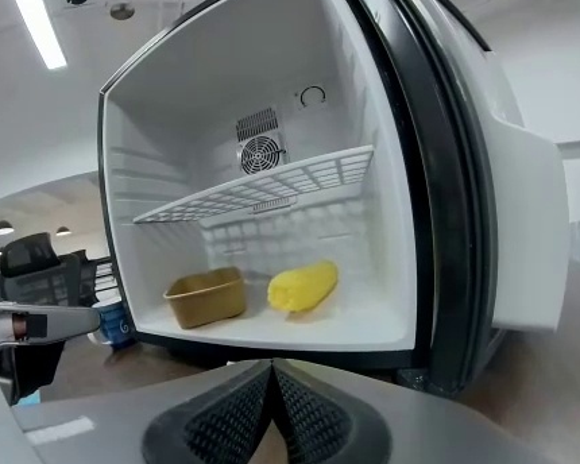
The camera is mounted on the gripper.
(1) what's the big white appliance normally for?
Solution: keeping food cold
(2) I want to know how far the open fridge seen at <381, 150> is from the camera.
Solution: 16.7 cm
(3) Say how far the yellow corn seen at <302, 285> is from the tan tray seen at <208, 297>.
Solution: 12.1 cm
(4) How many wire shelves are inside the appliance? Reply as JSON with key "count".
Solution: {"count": 1}
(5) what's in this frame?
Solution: An open white fridge or freezer compartment with a wire shelf, a tan container and a yellow corn-like object on its floor, and dark gripper fingers in the foreground.
